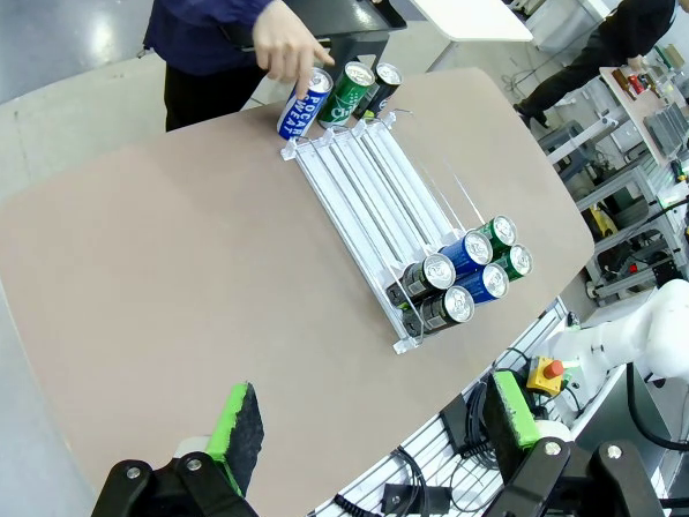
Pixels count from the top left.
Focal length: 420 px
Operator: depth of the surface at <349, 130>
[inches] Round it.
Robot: Approx. 29 inches.
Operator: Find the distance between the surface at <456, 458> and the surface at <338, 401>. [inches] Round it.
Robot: Approx. 15 inches.
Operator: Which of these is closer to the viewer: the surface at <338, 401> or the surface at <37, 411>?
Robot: The surface at <338, 401>.
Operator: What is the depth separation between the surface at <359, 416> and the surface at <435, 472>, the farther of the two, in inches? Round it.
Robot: Approx. 7 inches.
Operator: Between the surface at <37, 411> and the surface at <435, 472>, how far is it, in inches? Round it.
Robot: Approx. 47 inches.
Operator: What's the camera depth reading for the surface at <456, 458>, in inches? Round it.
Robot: Approx. 30 inches.
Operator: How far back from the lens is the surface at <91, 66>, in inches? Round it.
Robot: Approx. 59 inches.
